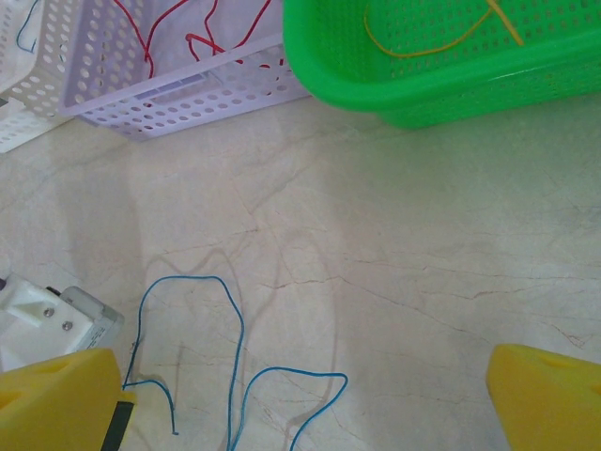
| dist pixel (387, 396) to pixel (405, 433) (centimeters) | 2.3 |
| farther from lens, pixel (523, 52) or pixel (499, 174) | pixel (499, 174) |
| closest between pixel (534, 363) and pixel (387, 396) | pixel (534, 363) |
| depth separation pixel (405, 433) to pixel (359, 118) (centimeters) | 7.0 |
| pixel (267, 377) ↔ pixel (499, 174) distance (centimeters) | 21.6 |
